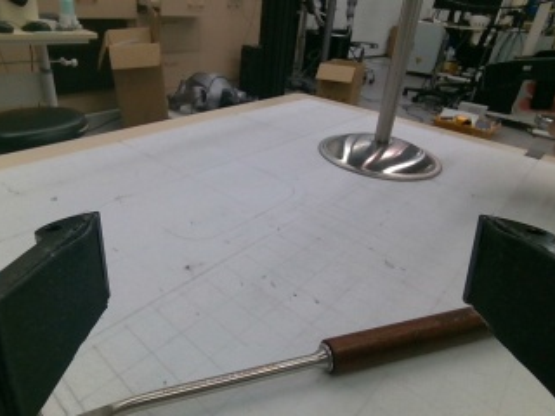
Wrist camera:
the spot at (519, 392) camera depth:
202 millimetres
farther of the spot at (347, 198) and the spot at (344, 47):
the spot at (344, 47)
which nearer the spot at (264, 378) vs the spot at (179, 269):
the spot at (264, 378)
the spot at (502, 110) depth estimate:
3245 millimetres
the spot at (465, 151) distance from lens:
535 millimetres
